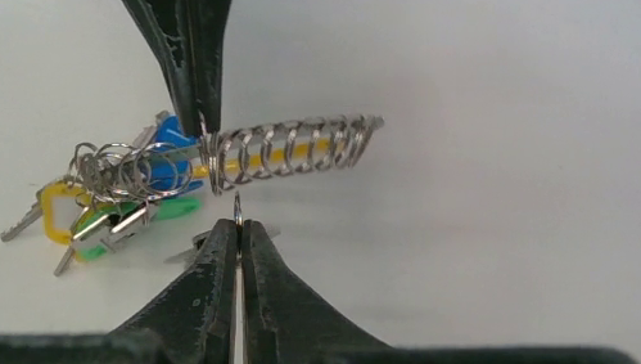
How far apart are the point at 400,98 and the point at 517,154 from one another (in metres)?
0.101

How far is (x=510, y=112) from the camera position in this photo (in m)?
0.438

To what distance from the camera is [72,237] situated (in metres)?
0.257

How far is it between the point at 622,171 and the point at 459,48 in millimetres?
166

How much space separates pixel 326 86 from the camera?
368mm

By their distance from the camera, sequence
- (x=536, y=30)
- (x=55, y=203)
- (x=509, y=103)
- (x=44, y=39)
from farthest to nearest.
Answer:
1. (x=536, y=30)
2. (x=509, y=103)
3. (x=44, y=39)
4. (x=55, y=203)

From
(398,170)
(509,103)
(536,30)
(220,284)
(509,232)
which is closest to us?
(220,284)

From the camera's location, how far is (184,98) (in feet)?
0.579

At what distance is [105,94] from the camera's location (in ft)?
0.973

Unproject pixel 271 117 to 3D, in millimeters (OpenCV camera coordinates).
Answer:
(-31, -40, 341)

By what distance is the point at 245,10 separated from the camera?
0.358 meters

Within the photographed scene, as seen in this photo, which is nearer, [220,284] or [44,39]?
[220,284]

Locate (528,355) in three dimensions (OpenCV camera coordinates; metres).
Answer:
(0.013, 0.011, 0.036)

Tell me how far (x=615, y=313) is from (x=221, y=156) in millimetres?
348

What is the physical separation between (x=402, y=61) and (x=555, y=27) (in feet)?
0.565

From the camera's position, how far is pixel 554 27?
49.5 cm

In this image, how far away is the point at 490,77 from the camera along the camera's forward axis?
0.441 metres

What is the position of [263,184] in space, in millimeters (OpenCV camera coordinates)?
(-34, 1, 324)

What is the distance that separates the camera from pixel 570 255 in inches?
16.42

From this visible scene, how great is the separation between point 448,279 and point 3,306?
0.258 metres

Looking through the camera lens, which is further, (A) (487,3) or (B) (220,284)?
(A) (487,3)

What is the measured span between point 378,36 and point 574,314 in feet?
0.763

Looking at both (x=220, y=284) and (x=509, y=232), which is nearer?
(x=220, y=284)
